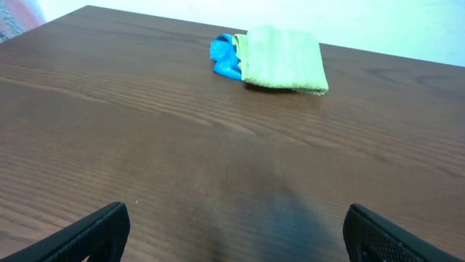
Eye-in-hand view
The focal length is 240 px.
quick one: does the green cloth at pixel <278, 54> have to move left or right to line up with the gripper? left
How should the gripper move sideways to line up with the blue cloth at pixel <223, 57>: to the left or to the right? left
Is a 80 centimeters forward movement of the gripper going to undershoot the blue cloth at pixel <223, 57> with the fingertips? No.
